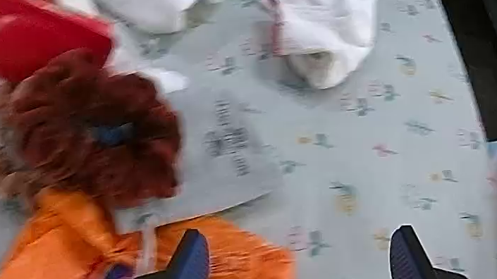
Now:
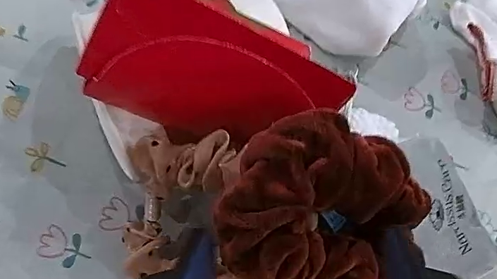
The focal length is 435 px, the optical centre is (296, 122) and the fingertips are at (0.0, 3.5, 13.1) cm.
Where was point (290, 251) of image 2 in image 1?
[46, 139]
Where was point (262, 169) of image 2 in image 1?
[32, 87]
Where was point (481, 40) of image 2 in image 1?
[277, 9]
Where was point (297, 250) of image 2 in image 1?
[53, 140]
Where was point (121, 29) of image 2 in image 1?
out of view
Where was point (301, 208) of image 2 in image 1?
[54, 110]
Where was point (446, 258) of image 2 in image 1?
[224, 178]
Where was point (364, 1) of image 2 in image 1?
out of view
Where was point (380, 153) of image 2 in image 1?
[120, 78]
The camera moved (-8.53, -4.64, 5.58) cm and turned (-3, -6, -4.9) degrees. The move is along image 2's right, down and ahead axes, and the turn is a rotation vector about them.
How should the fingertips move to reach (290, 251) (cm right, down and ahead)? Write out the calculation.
Match in image 1: (46, 139)
Lens distortion: too large to triangulate
Depth by eye ≈ 11.6 cm
Right of the camera = (x − centre x) × depth ÷ focal length = (290 − 296) × 11.6 ÷ 435 = -0.2 cm
Down from the camera = (y − centre y) × depth ÷ focal length = (251 − 122) × 11.6 ÷ 435 = 3.4 cm
Offset = (right, down, depth) − fingertips = (-0.2, 3.4, 11.6) − (0.0, 3.5, 13.1) = (-0.2, -0.1, -1.5) cm
Would closing now pinch that exact spot? yes
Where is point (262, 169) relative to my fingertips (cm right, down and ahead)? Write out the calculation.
Match in image 1: (32, 87)
Lens distortion: too large to triangulate
Depth by eye ≈ 11.8 cm
Right of the camera = (x − centre x) × depth ÷ focal length = (262 − 296) × 11.8 ÷ 435 = -0.9 cm
Down from the camera = (y − centre y) × depth ÷ focal length = (169 − 122) × 11.8 ÷ 435 = 1.3 cm
Offset = (right, down, depth) − fingertips = (-0.9, 1.3, 11.8) − (0.0, 3.5, 13.1) = (-0.9, -2.2, -1.3) cm
Would closing now pinch that exact spot? no
